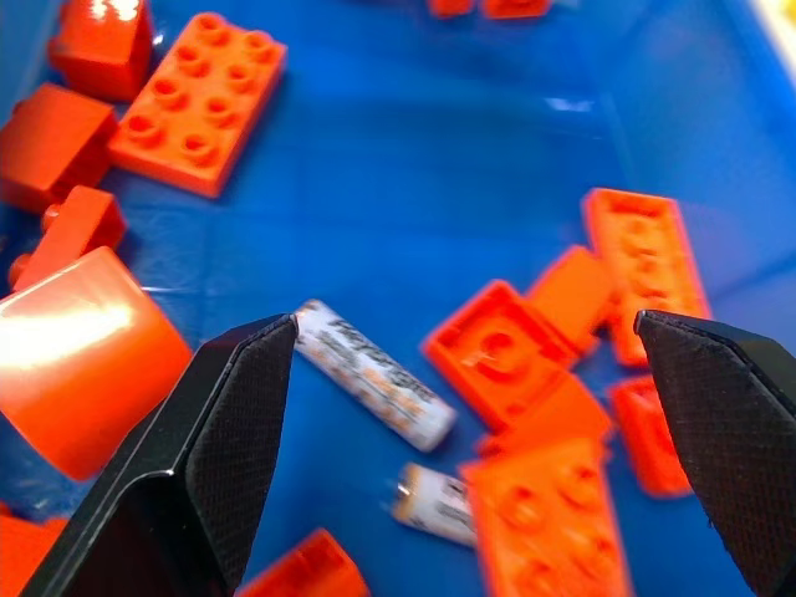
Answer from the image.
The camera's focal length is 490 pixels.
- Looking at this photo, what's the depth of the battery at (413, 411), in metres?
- ~0.13 m.
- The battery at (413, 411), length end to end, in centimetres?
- ~5 cm.
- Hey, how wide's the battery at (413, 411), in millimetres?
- ~13 mm.
